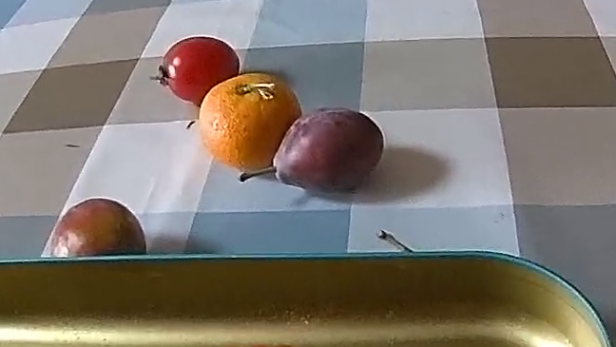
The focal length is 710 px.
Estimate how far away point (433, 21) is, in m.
0.370
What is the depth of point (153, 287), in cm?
23.2
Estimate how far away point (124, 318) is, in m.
0.242
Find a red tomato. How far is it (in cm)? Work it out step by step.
Pixel: (195, 64)
Edge pixels: (169, 88), (225, 43)
Span in the image = sqrt((225 - 169)^2 + (88 - 43)^2) = 72 px
Physical span ≈ 3.5 cm
Distance = focal length * physical span / span in the image = 710 * 3.5 / 72 = 34.5 cm
